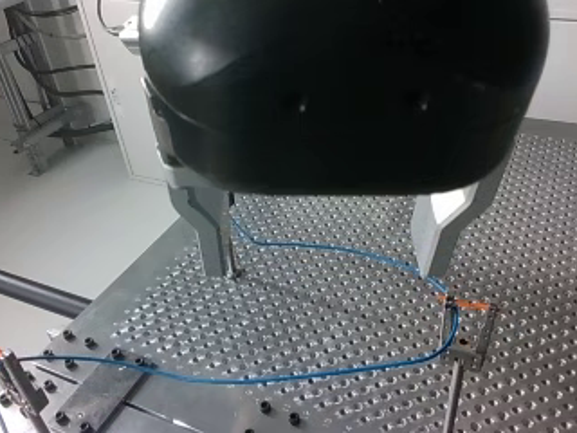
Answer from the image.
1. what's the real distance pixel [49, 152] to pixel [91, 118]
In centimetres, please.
Around 23.5cm
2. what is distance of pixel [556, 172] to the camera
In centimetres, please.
Around 79.2cm
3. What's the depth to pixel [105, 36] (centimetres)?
Around 182.5cm
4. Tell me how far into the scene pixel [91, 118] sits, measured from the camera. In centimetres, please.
Around 239.9cm
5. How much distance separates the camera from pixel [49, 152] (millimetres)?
Around 2397mm
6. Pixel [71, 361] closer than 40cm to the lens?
No
